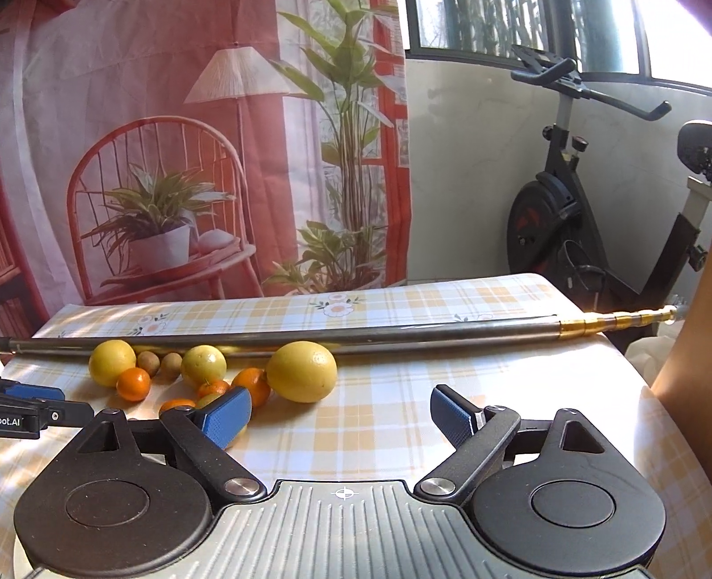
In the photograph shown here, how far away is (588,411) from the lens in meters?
0.24

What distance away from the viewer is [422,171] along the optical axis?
1.21 meters

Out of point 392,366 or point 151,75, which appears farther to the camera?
point 151,75

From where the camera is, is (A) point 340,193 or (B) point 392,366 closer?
(B) point 392,366

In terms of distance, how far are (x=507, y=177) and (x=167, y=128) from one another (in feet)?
4.12

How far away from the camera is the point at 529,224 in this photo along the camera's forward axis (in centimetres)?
103.6

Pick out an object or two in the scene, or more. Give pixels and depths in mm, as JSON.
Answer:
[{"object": "exercise bike", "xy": [579, 214], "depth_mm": 769}]

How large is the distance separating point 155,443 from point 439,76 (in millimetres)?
1419

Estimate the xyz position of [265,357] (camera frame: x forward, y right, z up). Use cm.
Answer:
(34.6, -8.0, -4.9)

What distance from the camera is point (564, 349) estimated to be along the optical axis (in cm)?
31.2

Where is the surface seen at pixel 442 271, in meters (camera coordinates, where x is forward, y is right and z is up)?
(1.419, 0.446, 0.176)

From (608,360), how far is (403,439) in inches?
10.36

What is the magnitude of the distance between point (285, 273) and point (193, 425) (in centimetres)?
78.9

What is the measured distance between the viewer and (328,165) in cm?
77.6

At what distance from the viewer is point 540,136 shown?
42.21 inches

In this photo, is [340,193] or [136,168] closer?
[136,168]

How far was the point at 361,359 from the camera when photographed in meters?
0.34

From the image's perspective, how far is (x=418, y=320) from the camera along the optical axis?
395mm
